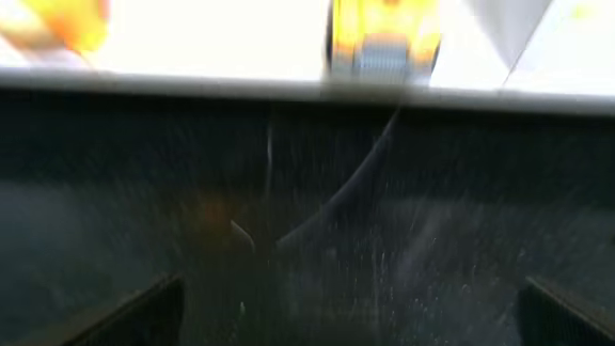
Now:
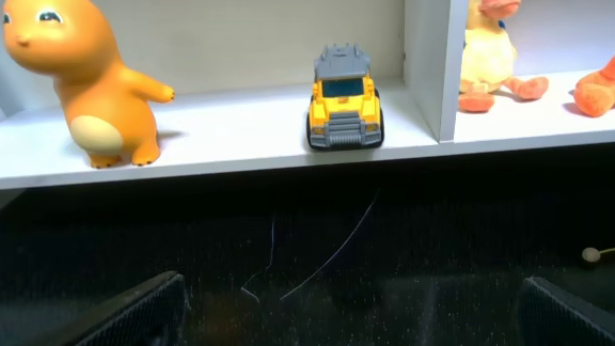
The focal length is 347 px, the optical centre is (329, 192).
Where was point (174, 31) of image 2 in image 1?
out of view
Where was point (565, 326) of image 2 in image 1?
on the gripper
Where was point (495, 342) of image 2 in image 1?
[505, 332]
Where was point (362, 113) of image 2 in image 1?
[413, 41]
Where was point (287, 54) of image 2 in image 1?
out of view
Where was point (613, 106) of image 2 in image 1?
out of view
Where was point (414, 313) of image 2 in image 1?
[425, 287]
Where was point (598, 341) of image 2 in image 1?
on the gripper
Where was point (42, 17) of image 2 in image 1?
out of view
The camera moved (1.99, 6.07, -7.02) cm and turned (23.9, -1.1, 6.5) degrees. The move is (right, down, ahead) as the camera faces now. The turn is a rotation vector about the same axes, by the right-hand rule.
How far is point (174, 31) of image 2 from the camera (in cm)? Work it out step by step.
Match in image 1: out of view, so can't triangulate
Depth by eye ≈ 43.2 cm
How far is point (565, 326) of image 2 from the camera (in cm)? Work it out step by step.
Match in image 1: it moves with the camera, so can't triangulate
Depth by eye ≈ 7.6 cm
